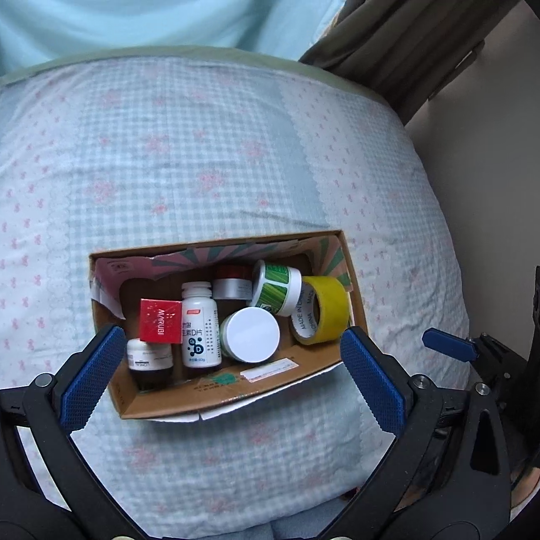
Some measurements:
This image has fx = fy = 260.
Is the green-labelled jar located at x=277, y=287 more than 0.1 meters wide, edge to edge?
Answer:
nope
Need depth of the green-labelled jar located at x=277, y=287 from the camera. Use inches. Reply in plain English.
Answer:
Measured from the camera, the green-labelled jar located at x=277, y=287 is 12.3 inches away.
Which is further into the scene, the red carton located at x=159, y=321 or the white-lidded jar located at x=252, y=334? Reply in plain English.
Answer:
Looking at the red carton located at x=159, y=321 and the white-lidded jar located at x=252, y=334, the one further back is the white-lidded jar.
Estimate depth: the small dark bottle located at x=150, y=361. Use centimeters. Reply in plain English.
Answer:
Along the camera's viewing axis, the small dark bottle located at x=150, y=361 is 25.9 centimeters out.
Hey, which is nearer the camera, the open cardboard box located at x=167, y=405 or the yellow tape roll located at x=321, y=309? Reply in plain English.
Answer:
Of the open cardboard box located at x=167, y=405 and the yellow tape roll located at x=321, y=309, nearest the camera position is the open cardboard box.
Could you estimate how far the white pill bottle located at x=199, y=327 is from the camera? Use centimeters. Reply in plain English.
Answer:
The distance from the camera to the white pill bottle located at x=199, y=327 is 29.3 centimeters.
